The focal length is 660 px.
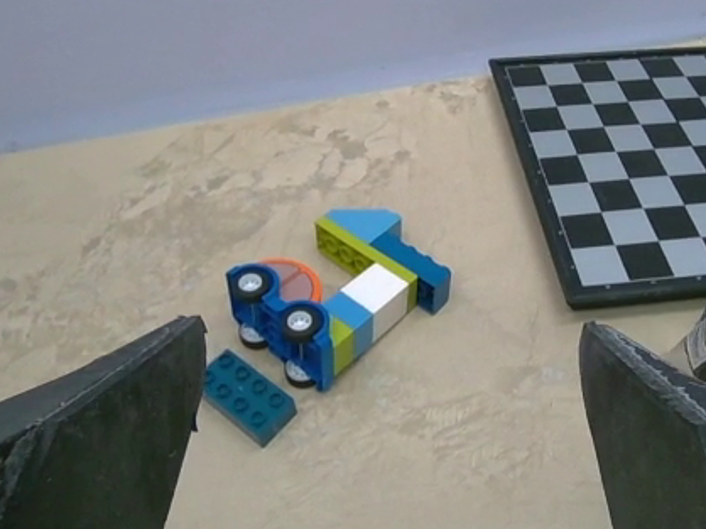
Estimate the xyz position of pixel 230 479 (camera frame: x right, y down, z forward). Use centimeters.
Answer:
(-7.4, 13.2, 42.4)

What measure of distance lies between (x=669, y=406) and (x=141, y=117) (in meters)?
0.66

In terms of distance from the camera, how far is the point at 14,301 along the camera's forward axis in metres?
0.53

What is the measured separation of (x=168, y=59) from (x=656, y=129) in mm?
469

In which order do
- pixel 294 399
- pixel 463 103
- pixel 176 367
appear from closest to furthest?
pixel 176 367 → pixel 294 399 → pixel 463 103

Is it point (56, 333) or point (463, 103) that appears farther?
point (463, 103)

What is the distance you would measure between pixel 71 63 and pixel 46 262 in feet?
0.67

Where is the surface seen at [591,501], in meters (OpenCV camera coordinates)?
(0.145, 0.143, 0.392)

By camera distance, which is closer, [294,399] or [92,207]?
[294,399]

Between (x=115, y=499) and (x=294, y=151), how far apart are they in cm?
53.1

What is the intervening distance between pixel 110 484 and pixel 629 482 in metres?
0.09

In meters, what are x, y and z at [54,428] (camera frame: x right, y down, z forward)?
(-0.039, 0.021, 0.093)

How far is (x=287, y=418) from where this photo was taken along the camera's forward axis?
0.44 metres

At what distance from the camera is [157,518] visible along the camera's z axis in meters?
0.13

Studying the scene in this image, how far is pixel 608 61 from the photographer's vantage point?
64.7 cm

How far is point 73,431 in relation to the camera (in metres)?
0.10

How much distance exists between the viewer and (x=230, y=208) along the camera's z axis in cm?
57.8

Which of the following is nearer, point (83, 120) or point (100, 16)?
point (100, 16)

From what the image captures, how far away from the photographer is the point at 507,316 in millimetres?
481

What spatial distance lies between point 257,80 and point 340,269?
0.27 metres

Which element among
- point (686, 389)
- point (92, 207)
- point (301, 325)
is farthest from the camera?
point (92, 207)

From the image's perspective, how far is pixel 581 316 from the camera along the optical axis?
475mm

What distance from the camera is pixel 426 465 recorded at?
416mm
